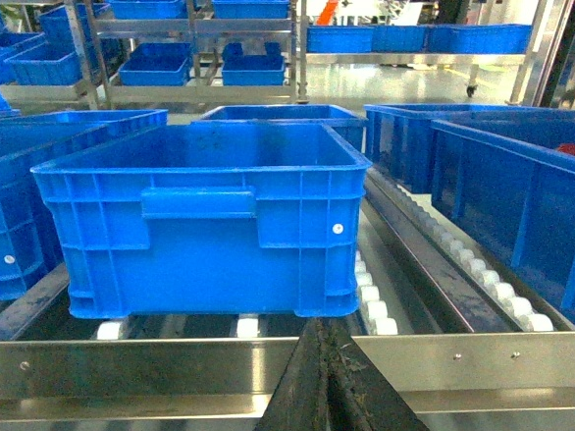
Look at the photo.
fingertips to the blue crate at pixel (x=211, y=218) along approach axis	25.7 cm
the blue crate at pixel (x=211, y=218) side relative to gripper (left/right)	left
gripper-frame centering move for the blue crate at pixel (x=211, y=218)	7.9 cm left and 9.6 cm down
